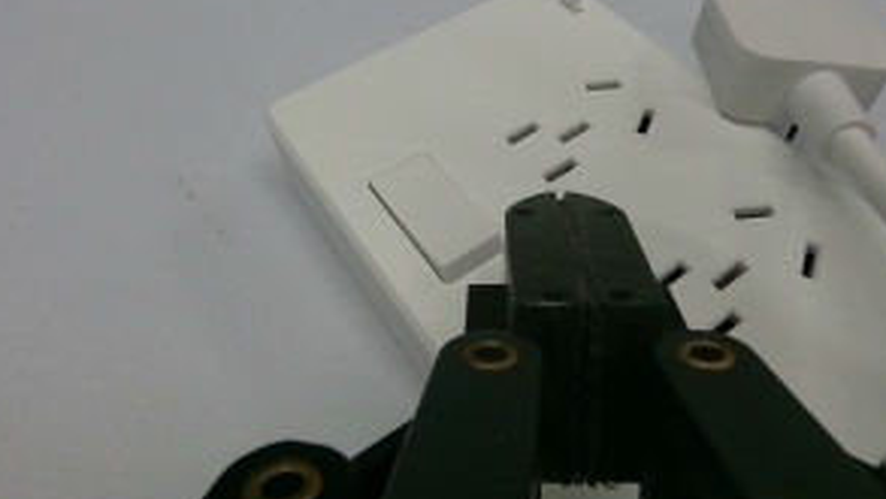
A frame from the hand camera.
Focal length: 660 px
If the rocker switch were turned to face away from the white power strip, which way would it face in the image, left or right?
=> left
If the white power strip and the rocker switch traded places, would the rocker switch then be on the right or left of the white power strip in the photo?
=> right
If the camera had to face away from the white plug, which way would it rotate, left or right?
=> left
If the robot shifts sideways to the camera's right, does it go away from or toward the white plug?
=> toward
